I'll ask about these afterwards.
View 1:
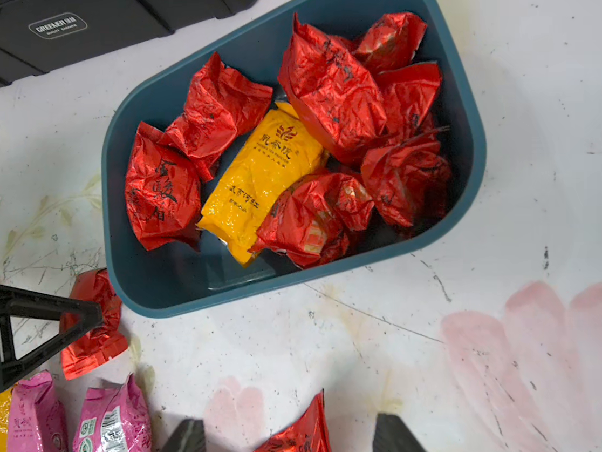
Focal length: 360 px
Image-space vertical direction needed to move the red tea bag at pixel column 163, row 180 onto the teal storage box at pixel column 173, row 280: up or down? down
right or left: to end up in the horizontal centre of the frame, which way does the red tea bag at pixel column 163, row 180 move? right
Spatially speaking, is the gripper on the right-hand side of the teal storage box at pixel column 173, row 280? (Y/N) Y
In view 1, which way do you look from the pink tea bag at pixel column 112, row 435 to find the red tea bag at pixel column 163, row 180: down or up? up
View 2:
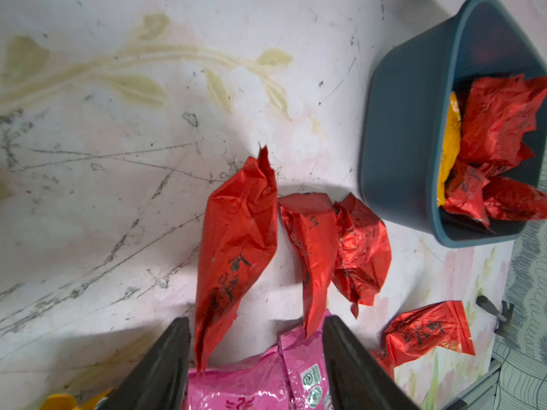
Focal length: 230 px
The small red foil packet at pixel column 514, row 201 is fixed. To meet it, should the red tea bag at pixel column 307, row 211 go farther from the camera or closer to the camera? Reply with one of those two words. farther
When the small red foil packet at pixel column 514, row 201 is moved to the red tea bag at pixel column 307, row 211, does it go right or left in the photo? left
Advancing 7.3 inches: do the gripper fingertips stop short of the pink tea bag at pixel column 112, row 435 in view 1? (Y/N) N
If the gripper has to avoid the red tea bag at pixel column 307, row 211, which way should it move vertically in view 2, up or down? down
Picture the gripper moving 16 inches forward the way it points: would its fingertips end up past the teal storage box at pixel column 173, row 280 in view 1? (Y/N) Y
